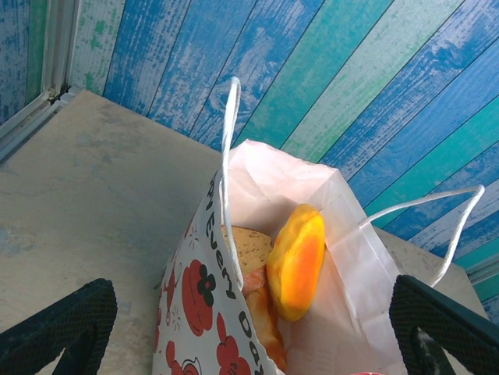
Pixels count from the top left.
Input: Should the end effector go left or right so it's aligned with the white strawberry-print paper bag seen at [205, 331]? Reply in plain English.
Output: Relative to the end effector, the white strawberry-print paper bag seen at [205, 331] falls on the left.
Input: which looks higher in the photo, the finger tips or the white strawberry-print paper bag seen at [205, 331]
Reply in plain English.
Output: In the photo, the finger tips appear higher than the white strawberry-print paper bag seen at [205, 331].
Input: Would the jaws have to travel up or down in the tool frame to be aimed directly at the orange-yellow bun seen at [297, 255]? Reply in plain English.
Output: In gripper coordinates, the vertical direction toward the orange-yellow bun seen at [297, 255] is down.
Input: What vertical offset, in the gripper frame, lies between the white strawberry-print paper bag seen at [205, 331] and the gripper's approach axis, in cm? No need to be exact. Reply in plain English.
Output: The up/down move of the end effector in its own frame that lines it up with the white strawberry-print paper bag seen at [205, 331] is 12 centimeters down.
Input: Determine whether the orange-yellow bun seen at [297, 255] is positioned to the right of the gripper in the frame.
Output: yes
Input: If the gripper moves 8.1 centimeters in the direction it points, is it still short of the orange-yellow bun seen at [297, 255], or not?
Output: yes
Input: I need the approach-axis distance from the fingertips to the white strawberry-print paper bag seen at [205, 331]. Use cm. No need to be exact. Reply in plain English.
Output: The forward distance from the fingertips along the gripper's pointing direction to the white strawberry-print paper bag seen at [205, 331] is 8 centimeters.
